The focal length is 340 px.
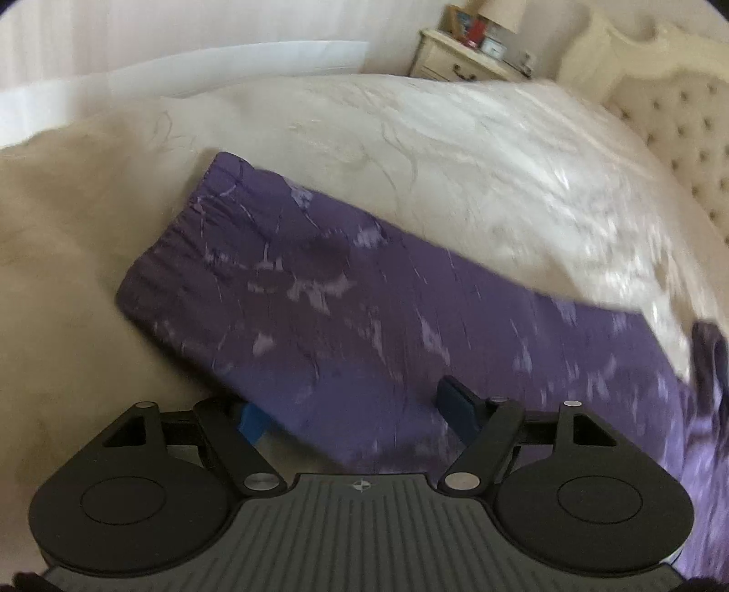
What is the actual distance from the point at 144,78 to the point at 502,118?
2.653 ft

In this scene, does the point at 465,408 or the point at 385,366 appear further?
the point at 385,366

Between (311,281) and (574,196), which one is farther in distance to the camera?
(574,196)

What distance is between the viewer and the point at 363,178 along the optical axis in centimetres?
20.6

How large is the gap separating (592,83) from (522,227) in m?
1.482

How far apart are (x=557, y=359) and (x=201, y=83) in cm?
98.4

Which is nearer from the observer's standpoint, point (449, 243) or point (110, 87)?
point (449, 243)

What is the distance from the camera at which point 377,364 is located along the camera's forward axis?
5.79 inches

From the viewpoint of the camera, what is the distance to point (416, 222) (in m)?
0.207

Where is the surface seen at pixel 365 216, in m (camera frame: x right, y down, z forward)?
(0.004, -0.050, 0.186)

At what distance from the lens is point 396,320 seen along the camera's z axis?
0.542 feet

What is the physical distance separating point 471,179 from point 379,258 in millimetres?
142

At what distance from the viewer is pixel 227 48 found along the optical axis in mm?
664

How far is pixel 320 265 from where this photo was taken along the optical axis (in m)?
0.161

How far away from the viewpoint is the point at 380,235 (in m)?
0.186

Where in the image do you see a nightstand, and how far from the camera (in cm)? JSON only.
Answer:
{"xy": [464, 59], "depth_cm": 101.4}

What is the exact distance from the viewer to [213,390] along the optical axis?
0.121 m

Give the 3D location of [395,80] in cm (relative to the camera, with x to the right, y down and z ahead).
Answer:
(4.0, -24.0, 30.2)
